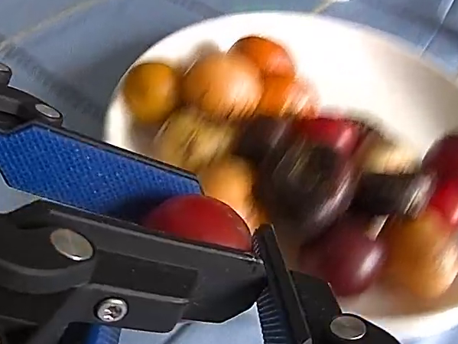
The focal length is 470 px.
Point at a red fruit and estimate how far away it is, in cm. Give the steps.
Location: (202, 220)
Edge pixels: (152, 209), (248, 228)
Size in pixels = √((248 − 152)² + (228 − 209)²) = 98 px
Actual size ≈ 2.4 cm
Distance = focal length × actual size / size in pixels = 470 × 2.4 / 98 = 11.5 cm
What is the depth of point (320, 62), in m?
0.346
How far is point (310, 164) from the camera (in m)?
0.198
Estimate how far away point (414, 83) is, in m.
0.323
